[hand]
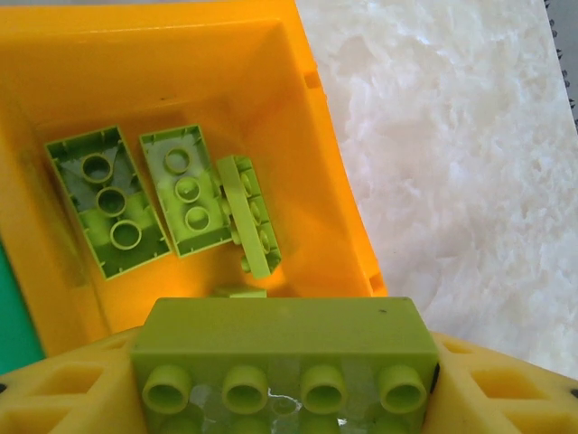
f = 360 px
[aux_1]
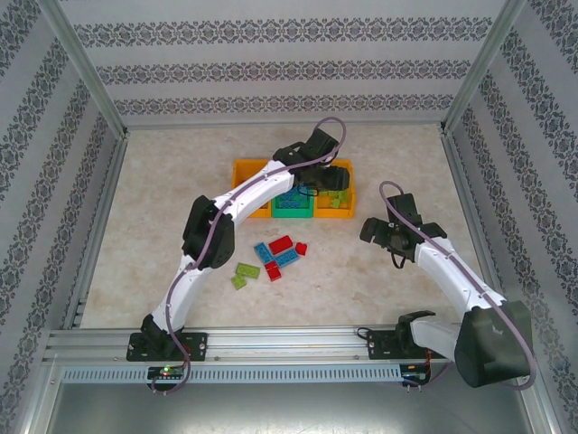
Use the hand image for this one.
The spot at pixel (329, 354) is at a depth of 6.9 centimeters.
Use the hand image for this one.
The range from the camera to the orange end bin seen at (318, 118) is 14.5 centimeters.
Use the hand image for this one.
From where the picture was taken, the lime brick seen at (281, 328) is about 7.5 centimeters away.
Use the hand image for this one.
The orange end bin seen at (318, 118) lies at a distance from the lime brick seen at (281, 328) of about 9.7 centimeters.
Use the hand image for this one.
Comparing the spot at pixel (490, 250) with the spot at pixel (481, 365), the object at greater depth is the spot at pixel (490, 250).
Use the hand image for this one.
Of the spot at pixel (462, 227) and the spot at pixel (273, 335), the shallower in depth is the spot at pixel (273, 335).
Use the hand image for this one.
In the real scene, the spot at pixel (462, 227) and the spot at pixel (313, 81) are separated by 20.3 centimeters, point to point.
